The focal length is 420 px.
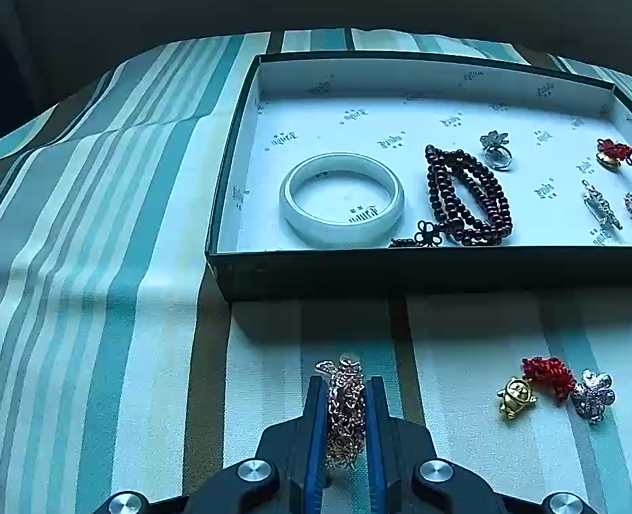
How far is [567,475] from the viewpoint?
0.438ft

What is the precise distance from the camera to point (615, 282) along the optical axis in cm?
18.9

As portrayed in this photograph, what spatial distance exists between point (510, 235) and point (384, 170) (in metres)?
0.082

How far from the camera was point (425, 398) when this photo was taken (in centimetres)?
16.3

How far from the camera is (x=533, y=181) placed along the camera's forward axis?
25.1cm

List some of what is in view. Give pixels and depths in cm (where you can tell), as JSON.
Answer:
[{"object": "striped cloth", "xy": [43, 325], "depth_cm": 19.1}, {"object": "rose-gold chain", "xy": [344, 413]}]

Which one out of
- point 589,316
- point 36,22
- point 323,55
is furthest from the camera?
point 36,22

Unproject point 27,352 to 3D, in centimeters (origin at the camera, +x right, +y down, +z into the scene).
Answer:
(-15.6, 4.7, 18.0)

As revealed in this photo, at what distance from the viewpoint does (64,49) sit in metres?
0.646

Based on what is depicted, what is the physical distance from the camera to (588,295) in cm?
19.1

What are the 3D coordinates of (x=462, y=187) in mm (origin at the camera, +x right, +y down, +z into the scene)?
(90, -44, 245)

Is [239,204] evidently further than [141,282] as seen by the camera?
Yes

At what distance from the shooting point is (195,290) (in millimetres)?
201

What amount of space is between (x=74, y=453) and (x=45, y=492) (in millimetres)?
25

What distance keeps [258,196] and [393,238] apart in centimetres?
8.4

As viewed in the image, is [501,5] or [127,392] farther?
[501,5]

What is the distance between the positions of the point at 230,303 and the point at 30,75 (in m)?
0.782

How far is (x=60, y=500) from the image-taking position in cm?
13.3
